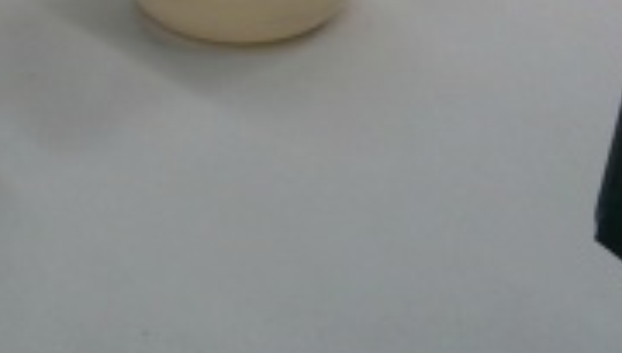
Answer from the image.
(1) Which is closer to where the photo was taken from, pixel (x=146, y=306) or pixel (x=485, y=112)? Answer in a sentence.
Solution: Pixel (x=146, y=306) and pixel (x=485, y=112) differ in depth, and the closer of them is pixel (x=146, y=306).
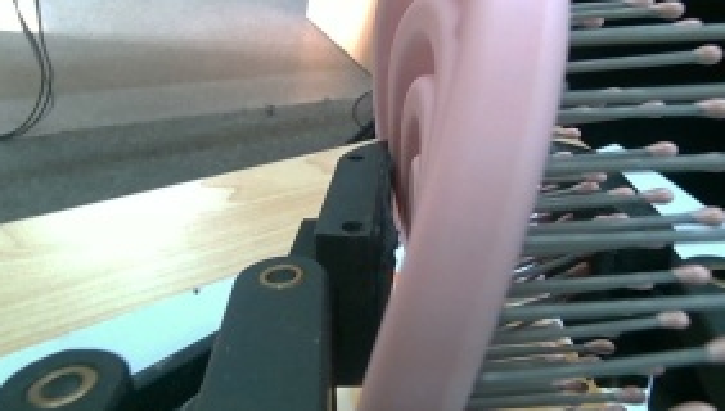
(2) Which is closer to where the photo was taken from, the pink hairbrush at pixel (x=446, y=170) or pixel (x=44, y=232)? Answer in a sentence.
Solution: The pink hairbrush at pixel (x=446, y=170) and pixel (x=44, y=232) differ in depth, and the closer of them is the pink hairbrush at pixel (x=446, y=170).
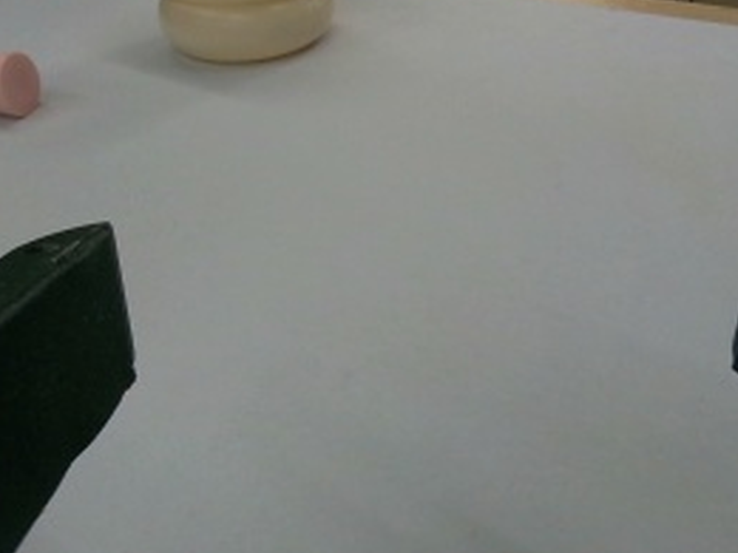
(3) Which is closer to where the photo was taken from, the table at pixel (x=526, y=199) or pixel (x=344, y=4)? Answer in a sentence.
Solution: The table at pixel (x=526, y=199) and pixel (x=344, y=4) differ in depth, and the closer of them is the table at pixel (x=526, y=199).
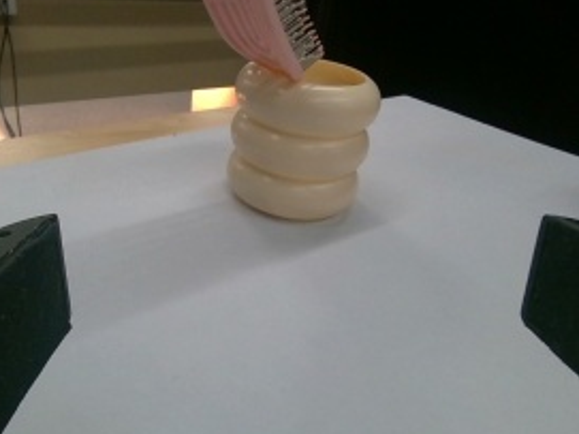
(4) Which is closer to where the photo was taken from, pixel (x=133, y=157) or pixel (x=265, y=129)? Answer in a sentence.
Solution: Pixel (x=133, y=157) and pixel (x=265, y=129) differ in depth, and the closer of them is pixel (x=265, y=129).
